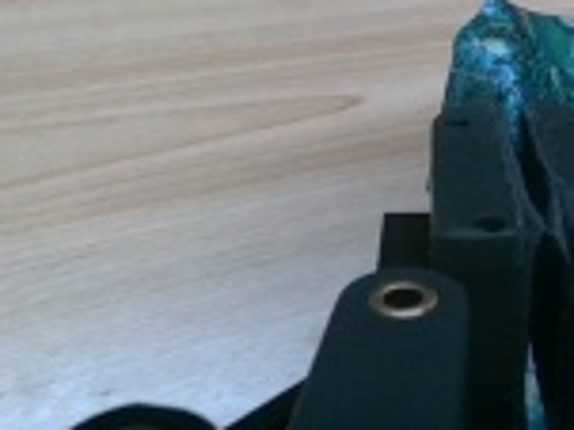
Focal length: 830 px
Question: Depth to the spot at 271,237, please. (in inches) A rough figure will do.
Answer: About 7 in

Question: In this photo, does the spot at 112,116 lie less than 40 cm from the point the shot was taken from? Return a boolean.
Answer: True

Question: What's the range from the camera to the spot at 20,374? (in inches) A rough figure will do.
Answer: About 6 in

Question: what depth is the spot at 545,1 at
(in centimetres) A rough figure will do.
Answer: About 22 cm

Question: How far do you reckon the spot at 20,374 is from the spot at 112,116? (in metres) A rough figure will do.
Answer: About 0.06 m

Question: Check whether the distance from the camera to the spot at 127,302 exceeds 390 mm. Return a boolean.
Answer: False

